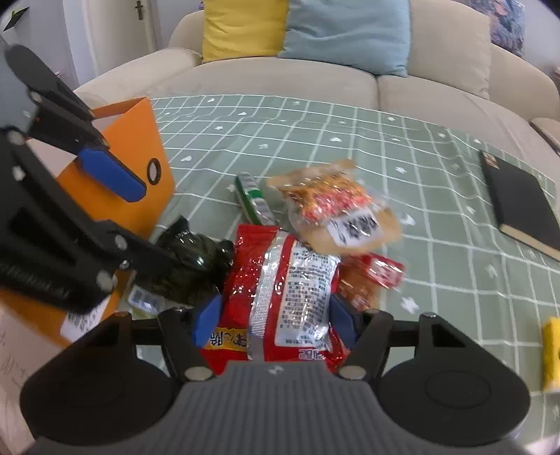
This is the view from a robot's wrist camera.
Relative to the camera, the point at (342, 44) sits at a depth of 0.649 metres.
The segment joining the point at (373, 244) and the point at (348, 314) has a length of 0.105 metres.
Ranking the point at (98, 252) and the point at (373, 244) by depth, the farther comes out as the point at (373, 244).
Relative to the camera, the point at (341, 46) sits at a depth of 0.652 metres.
Checking the point at (494, 235) against the point at (348, 314), the farther from the camera turns out to be the point at (494, 235).
The segment joining the point at (98, 252) and the point at (342, 44) has a length of 0.880 metres.
The point at (178, 316) has a depth from the camera of 0.087 metres.
The point at (341, 46) lies at a distance from the point at (178, 316) of about 0.880 metres.
